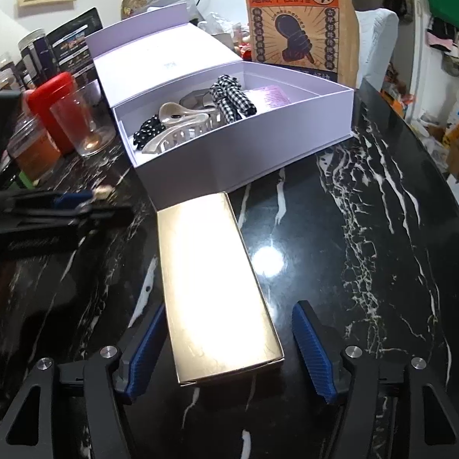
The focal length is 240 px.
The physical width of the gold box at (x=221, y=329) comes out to 4 cm.
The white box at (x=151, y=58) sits 30 cm from the camera.
